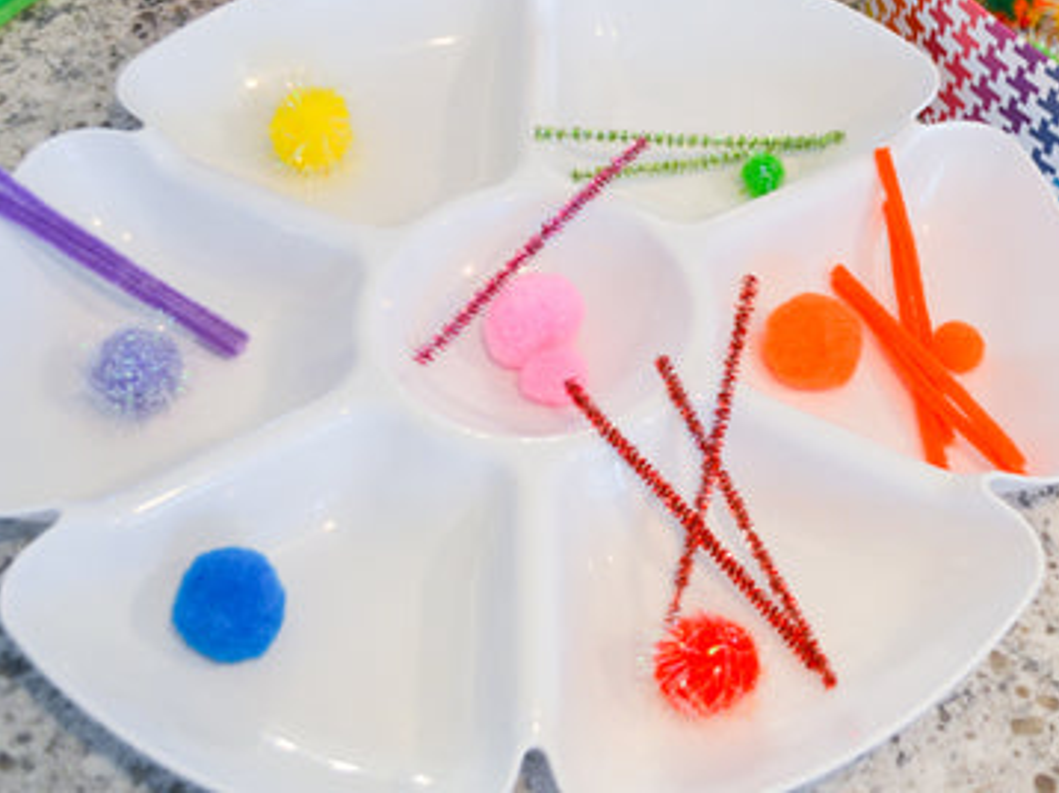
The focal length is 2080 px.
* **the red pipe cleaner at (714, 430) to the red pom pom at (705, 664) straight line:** 7 centimeters
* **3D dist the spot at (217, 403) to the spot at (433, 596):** 9 centimeters
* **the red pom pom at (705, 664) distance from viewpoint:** 52 centimeters
